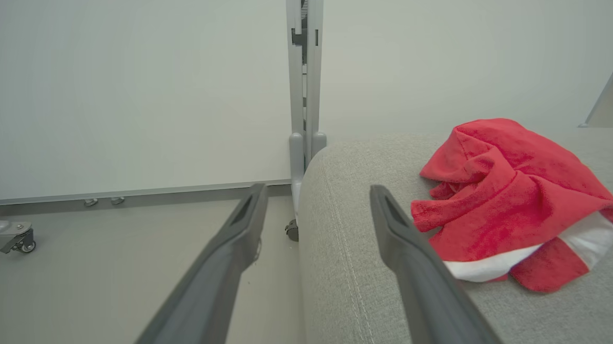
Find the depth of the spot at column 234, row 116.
I'd say 695 mm.
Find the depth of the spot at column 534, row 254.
I'd say 192 mm.
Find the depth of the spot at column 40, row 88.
I'd say 593 mm.
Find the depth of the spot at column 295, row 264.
I'd say 646 mm.
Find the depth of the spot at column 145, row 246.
I'd say 701 mm.
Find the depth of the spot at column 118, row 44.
I'd say 569 mm.
